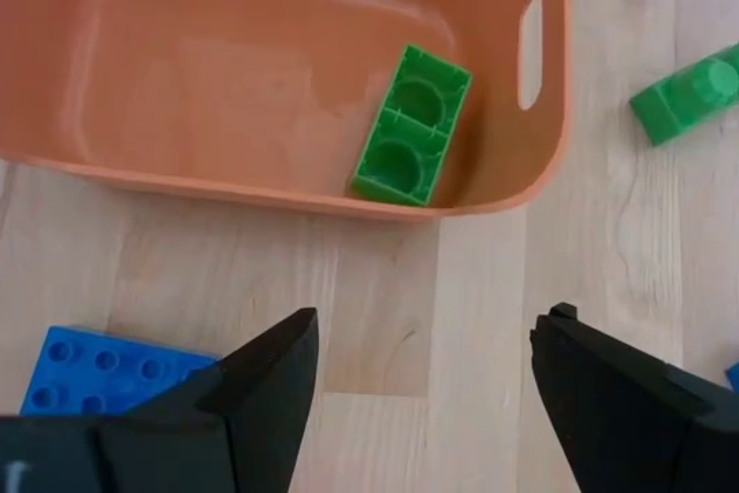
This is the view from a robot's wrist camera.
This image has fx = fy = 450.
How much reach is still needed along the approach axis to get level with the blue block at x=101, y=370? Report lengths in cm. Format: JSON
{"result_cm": 3.7}
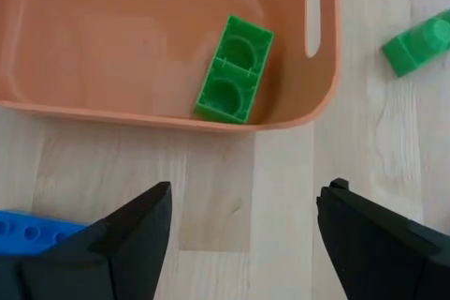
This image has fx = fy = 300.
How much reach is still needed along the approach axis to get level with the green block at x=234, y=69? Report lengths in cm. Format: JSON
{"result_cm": 9.0}
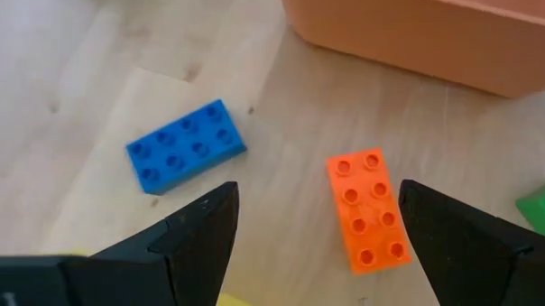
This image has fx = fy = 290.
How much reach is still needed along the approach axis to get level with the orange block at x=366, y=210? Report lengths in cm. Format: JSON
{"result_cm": 4.0}
